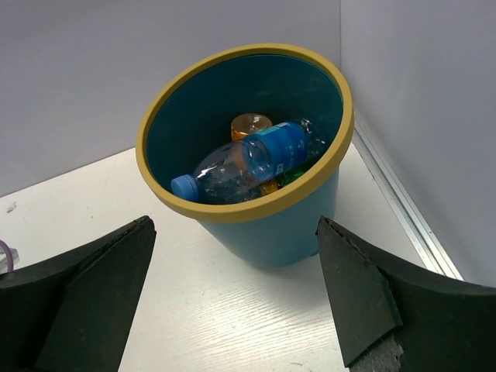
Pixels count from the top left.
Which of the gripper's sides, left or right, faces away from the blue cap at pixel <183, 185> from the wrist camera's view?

right

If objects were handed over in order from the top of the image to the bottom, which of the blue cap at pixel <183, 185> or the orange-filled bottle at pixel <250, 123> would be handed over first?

the orange-filled bottle

